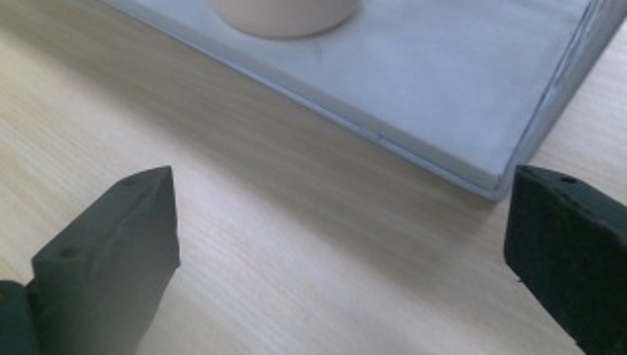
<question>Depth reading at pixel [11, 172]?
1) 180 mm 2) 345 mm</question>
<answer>1</answer>
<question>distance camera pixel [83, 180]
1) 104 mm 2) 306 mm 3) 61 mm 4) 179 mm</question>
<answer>4</answer>
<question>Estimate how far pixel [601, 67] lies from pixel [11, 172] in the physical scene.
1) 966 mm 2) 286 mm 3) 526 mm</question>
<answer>2</answer>
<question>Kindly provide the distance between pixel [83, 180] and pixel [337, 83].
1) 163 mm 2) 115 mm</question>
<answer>2</answer>
